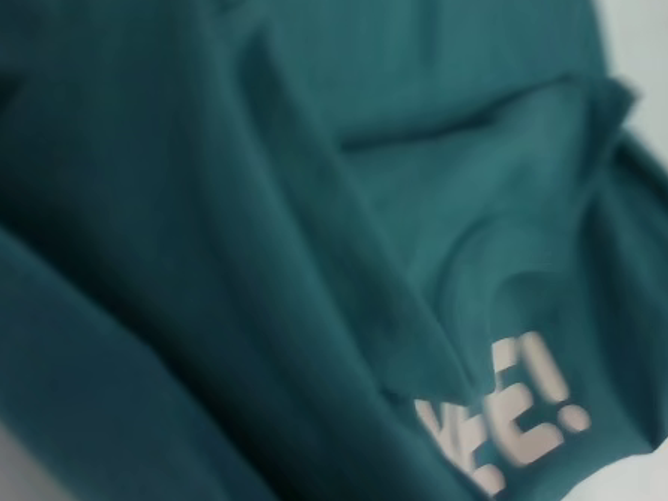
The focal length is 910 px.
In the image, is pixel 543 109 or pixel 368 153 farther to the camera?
pixel 543 109

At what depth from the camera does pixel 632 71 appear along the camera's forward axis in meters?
0.640

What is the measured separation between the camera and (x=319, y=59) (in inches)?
12.63

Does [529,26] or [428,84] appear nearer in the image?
[428,84]

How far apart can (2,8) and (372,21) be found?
0.175 metres

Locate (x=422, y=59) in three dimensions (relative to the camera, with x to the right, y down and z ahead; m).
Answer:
(0.037, -0.080, 0.381)

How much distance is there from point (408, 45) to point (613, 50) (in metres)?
0.280

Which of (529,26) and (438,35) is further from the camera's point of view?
(529,26)

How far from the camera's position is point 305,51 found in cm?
31.4

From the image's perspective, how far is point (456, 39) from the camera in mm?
409

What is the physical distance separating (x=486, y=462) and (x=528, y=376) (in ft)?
0.201

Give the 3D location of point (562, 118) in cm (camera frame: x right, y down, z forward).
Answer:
(12.4, -7.2, 49.5)

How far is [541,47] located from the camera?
0.493 m

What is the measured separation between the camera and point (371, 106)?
0.346 meters

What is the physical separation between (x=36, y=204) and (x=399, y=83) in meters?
0.193

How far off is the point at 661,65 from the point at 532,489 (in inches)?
16.53

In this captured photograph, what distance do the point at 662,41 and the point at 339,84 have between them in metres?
0.473

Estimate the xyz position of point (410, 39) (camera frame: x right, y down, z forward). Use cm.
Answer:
(3.1, -8.7, 37.5)

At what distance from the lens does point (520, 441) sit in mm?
414

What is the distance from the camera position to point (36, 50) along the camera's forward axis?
8.26 inches

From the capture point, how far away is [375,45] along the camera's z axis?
1.154ft
